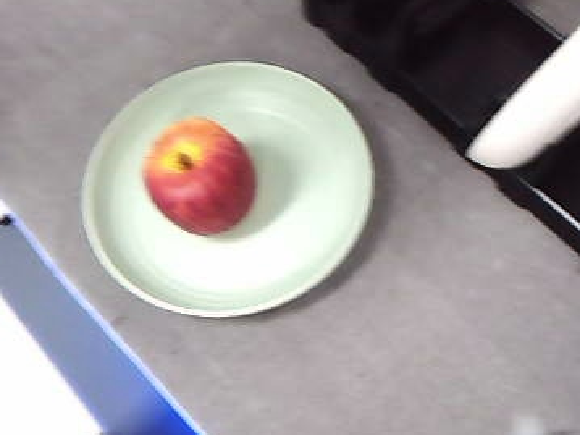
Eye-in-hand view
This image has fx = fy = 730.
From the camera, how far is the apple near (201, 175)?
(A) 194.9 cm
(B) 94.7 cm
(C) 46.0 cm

(C) 46.0 cm

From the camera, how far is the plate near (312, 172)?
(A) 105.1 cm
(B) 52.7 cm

(B) 52.7 cm

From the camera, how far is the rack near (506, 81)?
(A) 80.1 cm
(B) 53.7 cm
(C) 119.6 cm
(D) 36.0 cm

(B) 53.7 cm

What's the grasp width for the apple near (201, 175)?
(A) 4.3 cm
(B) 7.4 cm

(B) 7.4 cm

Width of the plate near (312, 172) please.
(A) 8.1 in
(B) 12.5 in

(A) 8.1 in

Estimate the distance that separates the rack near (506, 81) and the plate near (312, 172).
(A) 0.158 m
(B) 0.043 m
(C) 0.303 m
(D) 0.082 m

(A) 0.158 m

